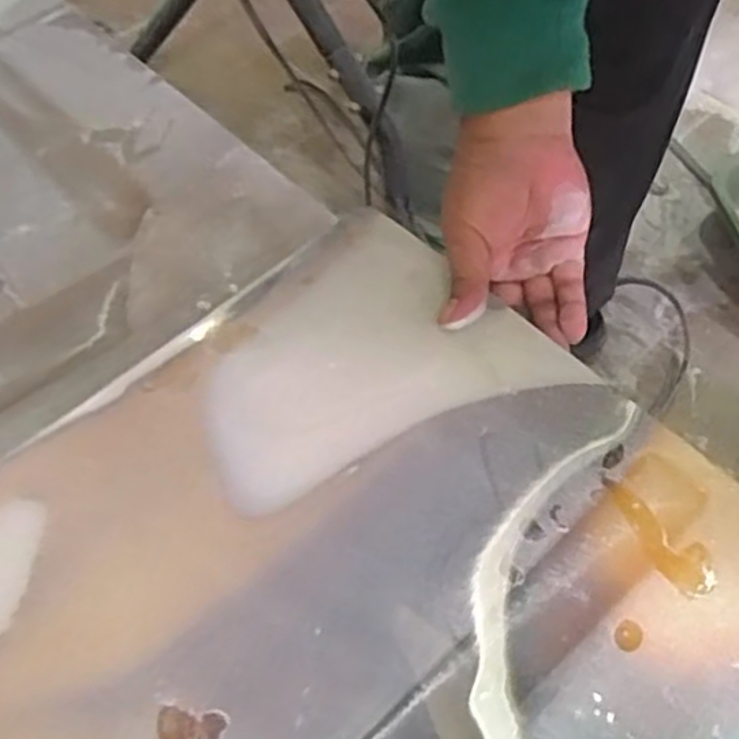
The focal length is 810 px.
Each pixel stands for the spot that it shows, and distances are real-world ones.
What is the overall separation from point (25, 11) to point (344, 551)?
0.608m

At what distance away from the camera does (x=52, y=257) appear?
2.098 ft

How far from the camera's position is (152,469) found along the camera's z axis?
18.73 inches

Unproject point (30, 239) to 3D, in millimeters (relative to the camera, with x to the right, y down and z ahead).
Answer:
(-233, -89, 653)

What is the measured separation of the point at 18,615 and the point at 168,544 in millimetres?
77

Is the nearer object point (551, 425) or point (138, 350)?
point (551, 425)

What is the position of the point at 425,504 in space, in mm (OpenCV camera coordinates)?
(32, 72, 425)

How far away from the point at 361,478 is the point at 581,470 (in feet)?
0.388

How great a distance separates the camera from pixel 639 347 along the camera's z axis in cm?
96.5

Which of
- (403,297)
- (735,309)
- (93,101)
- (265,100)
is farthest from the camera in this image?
(265,100)

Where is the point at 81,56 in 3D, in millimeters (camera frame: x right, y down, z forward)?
(-224, -252, 749)

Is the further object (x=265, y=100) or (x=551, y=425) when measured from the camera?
(x=265, y=100)

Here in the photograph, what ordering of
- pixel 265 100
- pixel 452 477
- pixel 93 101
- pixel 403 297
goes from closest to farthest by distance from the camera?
pixel 452 477
pixel 403 297
pixel 93 101
pixel 265 100

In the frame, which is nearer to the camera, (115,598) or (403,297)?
(115,598)

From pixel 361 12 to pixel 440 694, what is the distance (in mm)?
1130

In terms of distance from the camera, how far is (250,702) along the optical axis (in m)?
0.390

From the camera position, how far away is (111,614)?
1.420 ft

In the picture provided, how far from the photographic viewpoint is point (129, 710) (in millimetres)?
401

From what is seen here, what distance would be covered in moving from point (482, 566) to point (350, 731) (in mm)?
99

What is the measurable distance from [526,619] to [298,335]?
0.220 meters

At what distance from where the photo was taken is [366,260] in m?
0.525

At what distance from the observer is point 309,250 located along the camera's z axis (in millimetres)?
537

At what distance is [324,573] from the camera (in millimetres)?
416
